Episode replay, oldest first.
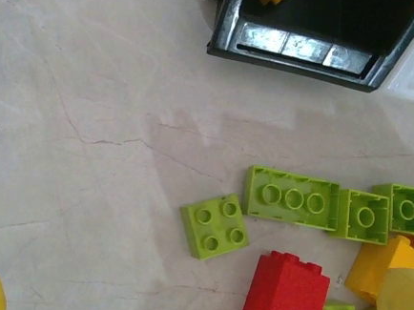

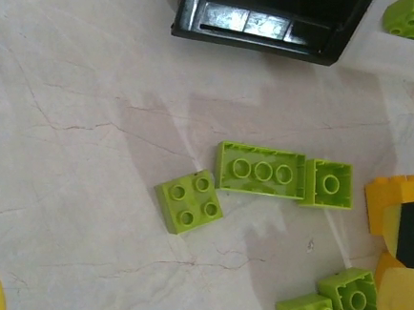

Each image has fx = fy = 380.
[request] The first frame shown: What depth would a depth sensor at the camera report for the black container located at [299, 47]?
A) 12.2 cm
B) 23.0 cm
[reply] B
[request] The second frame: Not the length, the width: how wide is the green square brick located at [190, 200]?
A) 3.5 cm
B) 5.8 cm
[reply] A
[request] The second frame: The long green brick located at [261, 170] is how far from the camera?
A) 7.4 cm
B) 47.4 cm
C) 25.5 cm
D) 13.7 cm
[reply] C
